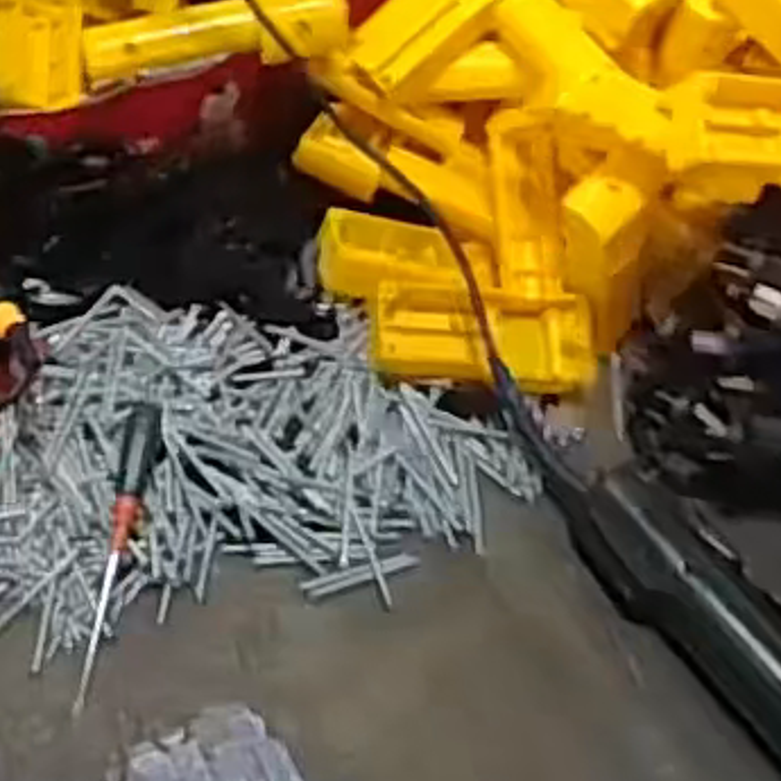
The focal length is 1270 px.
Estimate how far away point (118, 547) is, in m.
0.58
